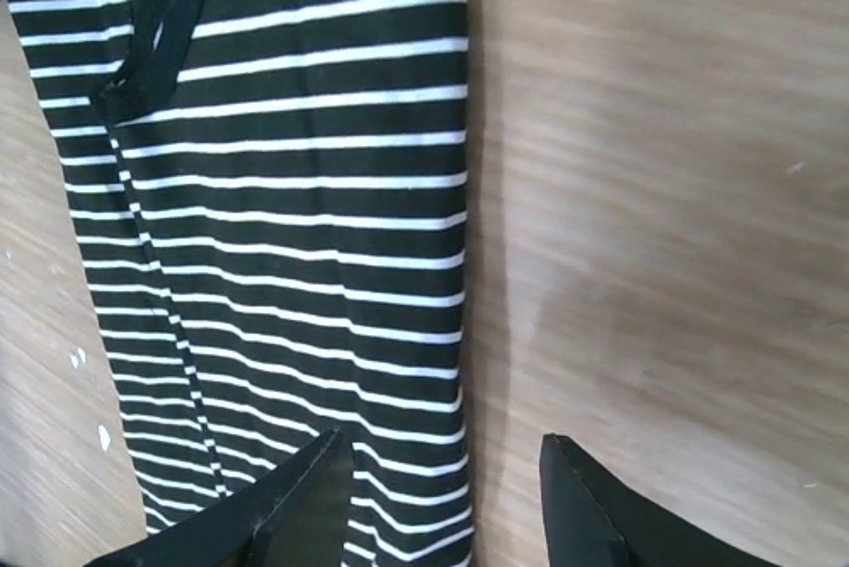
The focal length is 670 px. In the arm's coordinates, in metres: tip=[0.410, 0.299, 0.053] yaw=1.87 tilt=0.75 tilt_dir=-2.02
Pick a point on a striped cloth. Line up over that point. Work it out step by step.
Striped cloth: at (254, 109)
Going straight down, the gripper lands at: (519, 387)
Gap right in the image ≈ -0.073 m
Gap up in the image ≈ 0.068 m
Image right, in the arm's axes = (cos(yaw), sin(yaw)) = (cos(1.87), sin(1.87)) = (-0.295, 0.956)
Image up, in the arm's axes = (-sin(yaw), cos(yaw)) = (-0.956, -0.295)
Move = gap right × image right + gap up × image up = -0.073 × (-0.295, 0.956) + 0.068 × (-0.956, -0.295) = (-0.043, -0.090) m
Target = tip + move = (0.410, 0.299) + (-0.043, -0.090) = (0.367, 0.209) m
Length of the move = √((-0.043)² + (-0.090)²) = 0.100 m
Lined up already (within 0.02 m)? 0.100 ≥ 0.02, so no
